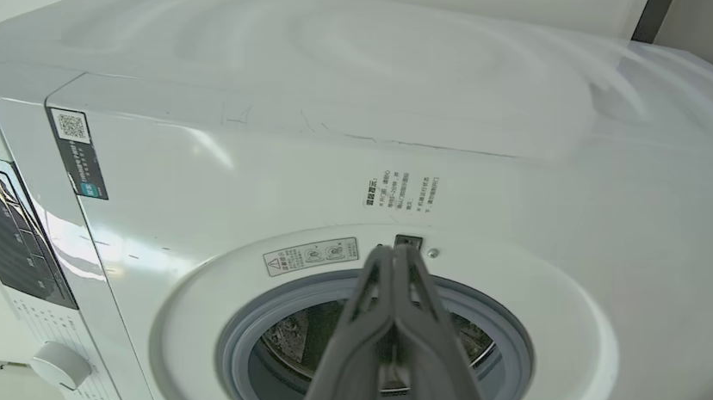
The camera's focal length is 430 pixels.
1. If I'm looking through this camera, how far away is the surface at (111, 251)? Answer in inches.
14 inches
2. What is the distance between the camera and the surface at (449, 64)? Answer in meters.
0.44 meters
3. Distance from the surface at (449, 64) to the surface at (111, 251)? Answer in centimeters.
35 centimeters
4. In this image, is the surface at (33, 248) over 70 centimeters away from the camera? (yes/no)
No
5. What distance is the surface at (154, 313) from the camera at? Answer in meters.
0.39 meters
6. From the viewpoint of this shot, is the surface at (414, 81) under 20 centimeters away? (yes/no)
No
